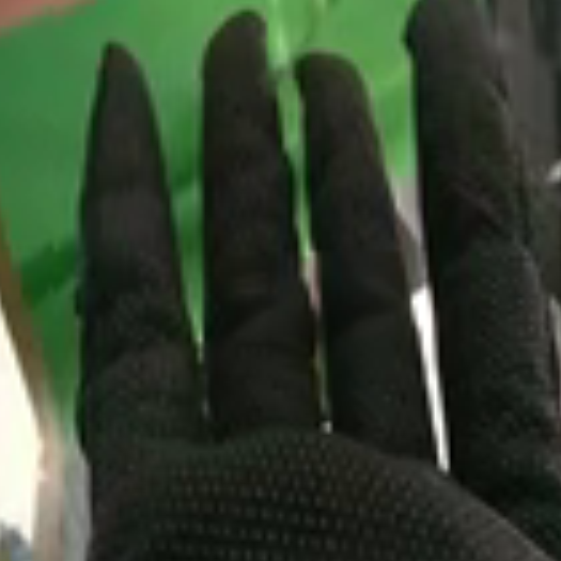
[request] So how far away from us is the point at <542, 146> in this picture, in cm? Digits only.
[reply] 346.7
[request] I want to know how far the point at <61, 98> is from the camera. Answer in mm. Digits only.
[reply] 1453
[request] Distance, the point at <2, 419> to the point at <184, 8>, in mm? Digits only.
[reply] 1114
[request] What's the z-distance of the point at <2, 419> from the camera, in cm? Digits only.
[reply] 44.0
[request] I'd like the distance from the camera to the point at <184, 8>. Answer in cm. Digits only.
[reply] 146.6
